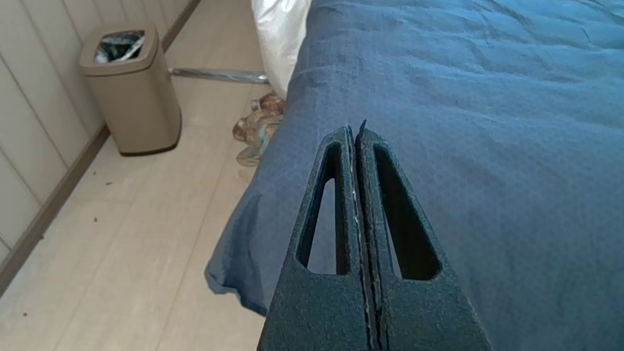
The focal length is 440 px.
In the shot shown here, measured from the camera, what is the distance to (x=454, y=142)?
370mm

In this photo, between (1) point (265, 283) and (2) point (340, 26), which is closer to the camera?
(1) point (265, 283)

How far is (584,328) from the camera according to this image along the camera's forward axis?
0.331 metres

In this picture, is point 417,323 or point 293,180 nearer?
point 417,323

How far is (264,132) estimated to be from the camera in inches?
45.38

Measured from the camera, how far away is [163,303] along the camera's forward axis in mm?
864

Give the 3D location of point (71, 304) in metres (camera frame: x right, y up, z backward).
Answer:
(-0.475, -0.254, -0.873)

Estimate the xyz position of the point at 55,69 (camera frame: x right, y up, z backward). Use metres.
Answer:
(-0.580, 0.239, -0.978)

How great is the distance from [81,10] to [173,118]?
1.100 feet

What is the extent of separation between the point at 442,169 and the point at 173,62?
1252 millimetres

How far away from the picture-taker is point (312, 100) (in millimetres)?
421

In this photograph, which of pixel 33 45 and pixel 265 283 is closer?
pixel 265 283

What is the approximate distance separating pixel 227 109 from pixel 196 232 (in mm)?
422

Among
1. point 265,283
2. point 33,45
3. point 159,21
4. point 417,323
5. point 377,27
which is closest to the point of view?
point 417,323

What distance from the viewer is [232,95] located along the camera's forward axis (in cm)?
129.2

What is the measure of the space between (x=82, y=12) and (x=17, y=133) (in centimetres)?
35.0

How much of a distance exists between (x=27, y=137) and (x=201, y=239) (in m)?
0.426

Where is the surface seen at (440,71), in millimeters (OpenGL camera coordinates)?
(128, 104, -430)

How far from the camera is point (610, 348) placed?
330mm

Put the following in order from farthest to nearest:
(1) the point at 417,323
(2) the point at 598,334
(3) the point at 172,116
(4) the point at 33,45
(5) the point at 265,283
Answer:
(3) the point at 172,116 → (4) the point at 33,45 → (5) the point at 265,283 → (2) the point at 598,334 → (1) the point at 417,323

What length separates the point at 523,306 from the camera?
0.337 meters

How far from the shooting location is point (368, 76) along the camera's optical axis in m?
0.425

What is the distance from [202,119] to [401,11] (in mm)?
817
